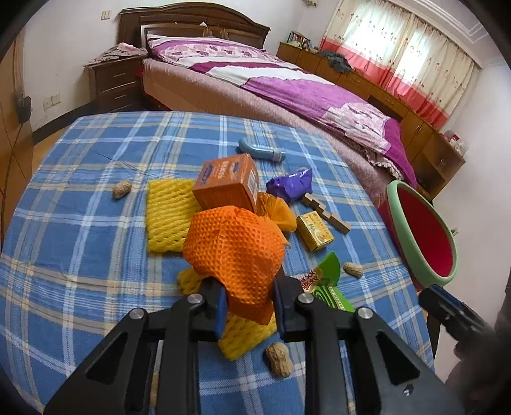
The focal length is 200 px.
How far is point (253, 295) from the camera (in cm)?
9.4
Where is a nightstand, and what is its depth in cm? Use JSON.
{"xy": [116, 91], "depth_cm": 100.8}
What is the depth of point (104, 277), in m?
0.12
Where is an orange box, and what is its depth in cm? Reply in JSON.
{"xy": [227, 180], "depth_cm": 15.9}
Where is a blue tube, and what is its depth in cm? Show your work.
Position in the image: (274, 154)
Edges: (238, 145), (284, 158)
Span in the image = sqrt((284 - 238)^2 + (158 - 145)^2) = 48 px
Physical span ≈ 7.1 cm
Distance from the camera = focal length * physical span / span in the image = 200 * 7.1 / 48 = 29.6 cm
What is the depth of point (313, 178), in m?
0.29
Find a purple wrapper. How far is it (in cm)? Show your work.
Position in the image: (290, 188)
Edges: (287, 174), (294, 200)
Span in the image = sqrt((294 - 287)^2 + (200 - 174)^2) = 27 px
Physical span ≈ 3.2 cm
Distance from the camera = focal length * physical span / span in the image = 200 * 3.2 / 27 = 23.7 cm
